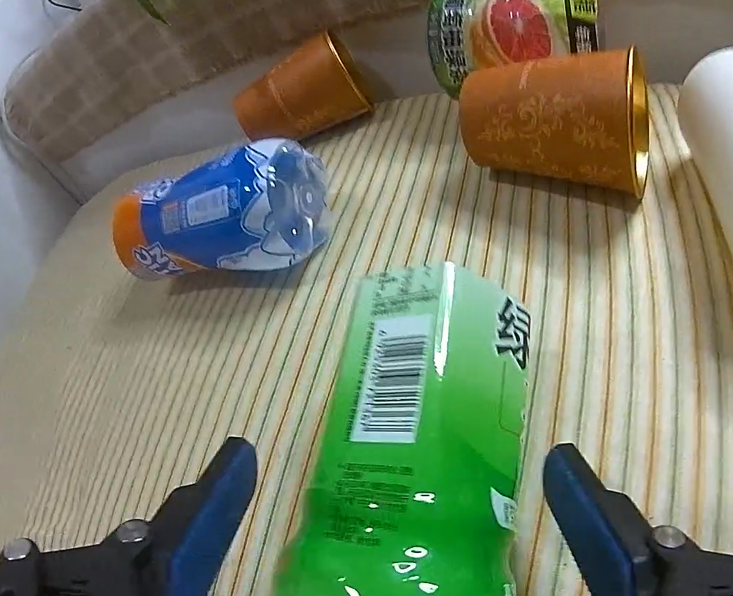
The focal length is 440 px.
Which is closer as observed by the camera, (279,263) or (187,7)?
(279,263)

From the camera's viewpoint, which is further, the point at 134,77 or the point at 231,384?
the point at 134,77

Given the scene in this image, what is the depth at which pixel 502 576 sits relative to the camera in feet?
0.288

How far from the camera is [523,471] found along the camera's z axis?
0.138 meters

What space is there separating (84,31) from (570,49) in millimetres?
407

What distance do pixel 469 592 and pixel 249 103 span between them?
30.5 centimetres

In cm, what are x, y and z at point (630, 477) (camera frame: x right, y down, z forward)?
(8.9, 6.1, 12.1)

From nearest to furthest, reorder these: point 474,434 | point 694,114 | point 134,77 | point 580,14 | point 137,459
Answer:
1. point 474,434
2. point 694,114
3. point 580,14
4. point 137,459
5. point 134,77

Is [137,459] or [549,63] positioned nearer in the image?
[549,63]

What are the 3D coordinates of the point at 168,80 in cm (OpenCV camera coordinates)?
(-18.7, -20.2, 34.4)

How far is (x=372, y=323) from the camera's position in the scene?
0.421 feet

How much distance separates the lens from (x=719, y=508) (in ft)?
0.328

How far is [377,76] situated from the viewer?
0.312 metres

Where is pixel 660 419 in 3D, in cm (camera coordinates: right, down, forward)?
(10.4, 4.3, 12.7)

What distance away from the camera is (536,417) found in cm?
14.7

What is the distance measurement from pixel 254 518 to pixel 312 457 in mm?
38

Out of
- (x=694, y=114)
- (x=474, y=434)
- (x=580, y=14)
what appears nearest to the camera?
(x=474, y=434)

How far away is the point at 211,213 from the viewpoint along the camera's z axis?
200mm

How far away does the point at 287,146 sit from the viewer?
20.3cm

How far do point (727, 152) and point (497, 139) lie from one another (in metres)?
0.106

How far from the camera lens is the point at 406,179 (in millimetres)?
248

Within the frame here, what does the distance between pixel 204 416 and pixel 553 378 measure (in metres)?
0.164

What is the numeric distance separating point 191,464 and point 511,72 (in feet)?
0.790
